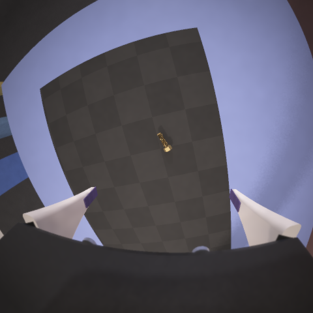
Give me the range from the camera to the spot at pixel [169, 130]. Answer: about 0.267 meters
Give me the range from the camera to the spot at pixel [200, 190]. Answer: about 0.295 meters
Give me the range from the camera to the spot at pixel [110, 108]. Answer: about 0.267 meters
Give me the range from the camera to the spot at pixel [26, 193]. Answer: about 1.463 meters
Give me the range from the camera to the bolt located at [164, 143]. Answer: about 0.265 meters
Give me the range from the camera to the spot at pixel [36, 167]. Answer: about 0.336 meters
